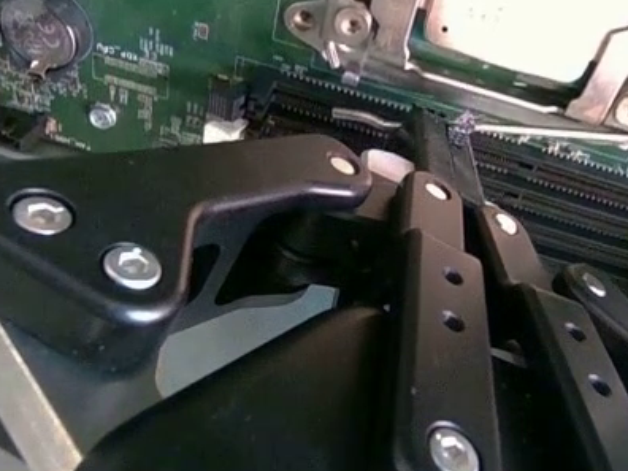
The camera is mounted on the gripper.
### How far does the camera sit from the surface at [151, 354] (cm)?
7.6 cm

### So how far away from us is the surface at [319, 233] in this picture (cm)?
10.9 cm

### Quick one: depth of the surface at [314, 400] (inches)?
2.9 in

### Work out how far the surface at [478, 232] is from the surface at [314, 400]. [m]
0.059 m

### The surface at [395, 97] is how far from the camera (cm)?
15.8 cm

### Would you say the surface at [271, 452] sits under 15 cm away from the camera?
yes

